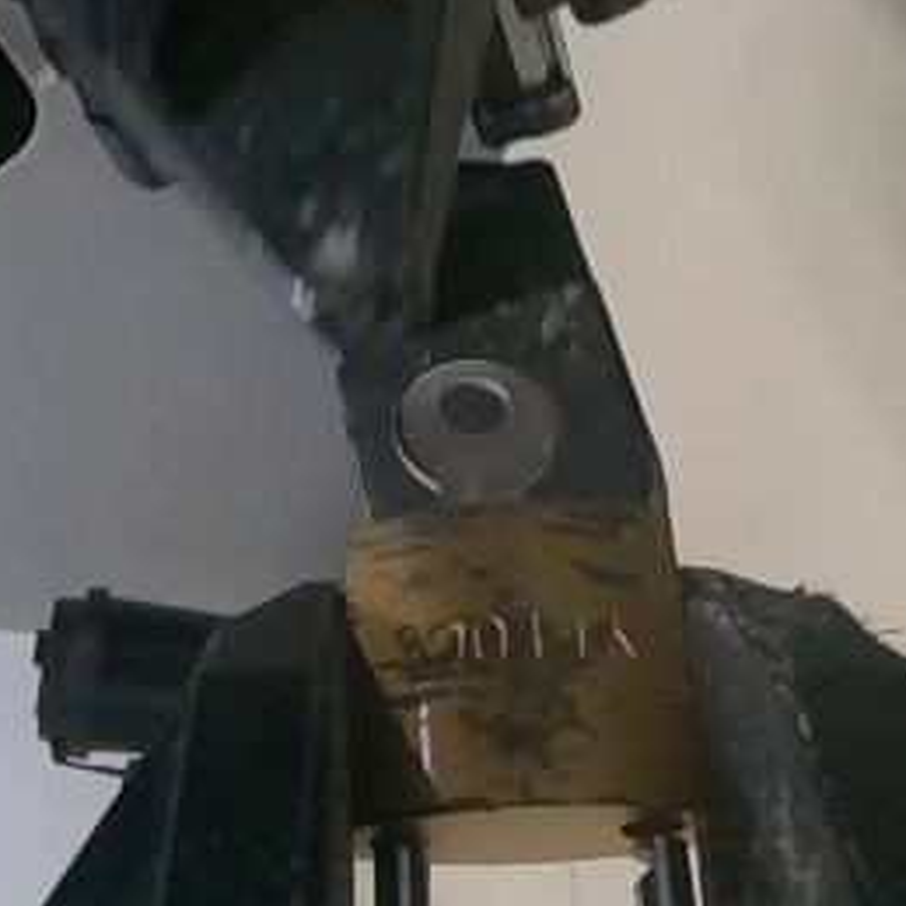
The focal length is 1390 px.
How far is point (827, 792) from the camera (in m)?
0.069
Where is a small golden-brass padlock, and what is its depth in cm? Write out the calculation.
Location: (515, 620)
Edge pixels: (518, 501), (534, 857)
Size in pixels = sqrt((534 - 518)^2 + (857 - 501)^2) = 356 px
Real size ≈ 2.5 cm
Depth = focal length * real size / size in pixels = 1390 * 2.5 / 356 = 9.8 cm
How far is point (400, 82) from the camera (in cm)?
9.4
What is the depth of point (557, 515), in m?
0.095
